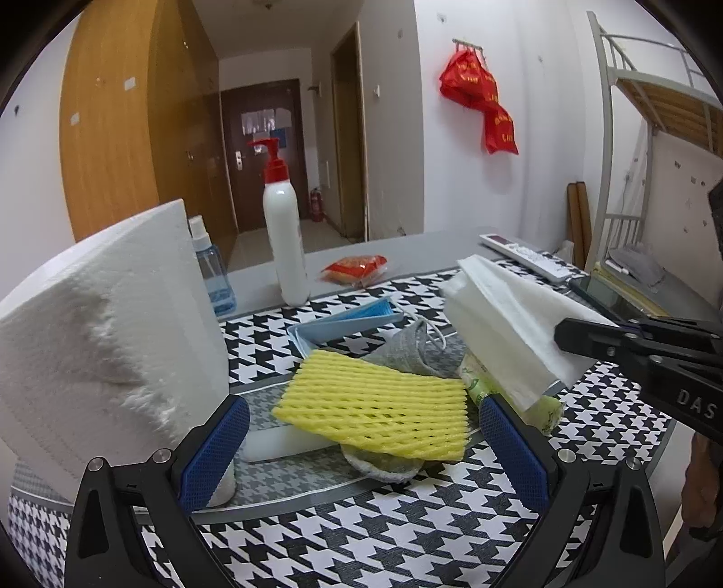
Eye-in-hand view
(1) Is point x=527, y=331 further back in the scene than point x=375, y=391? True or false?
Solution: false
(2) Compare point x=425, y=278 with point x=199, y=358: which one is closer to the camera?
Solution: Weighing point x=425, y=278 against point x=199, y=358 for camera distance, the nearer is point x=199, y=358.
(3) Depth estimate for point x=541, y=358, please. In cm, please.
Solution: From where the picture was taken, point x=541, y=358 is about 13.4 cm away.
